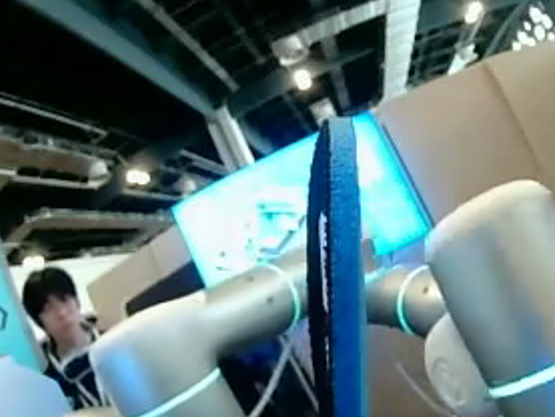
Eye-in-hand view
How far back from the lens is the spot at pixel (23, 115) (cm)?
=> Seen from the camera, the spot at pixel (23, 115) lies at a depth of 394.1 centimetres.
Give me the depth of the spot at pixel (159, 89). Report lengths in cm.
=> The spot at pixel (159, 89) lies at roughly 480.6 centimetres from the camera.
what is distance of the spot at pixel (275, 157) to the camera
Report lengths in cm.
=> The spot at pixel (275, 157) appears at a camera distance of 196.0 centimetres.
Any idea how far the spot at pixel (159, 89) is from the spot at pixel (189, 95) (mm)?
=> Straight-line distance, the spot at pixel (159, 89) to the spot at pixel (189, 95): 375 millimetres.
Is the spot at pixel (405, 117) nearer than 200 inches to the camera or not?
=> Yes
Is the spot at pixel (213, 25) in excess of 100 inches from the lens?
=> Yes
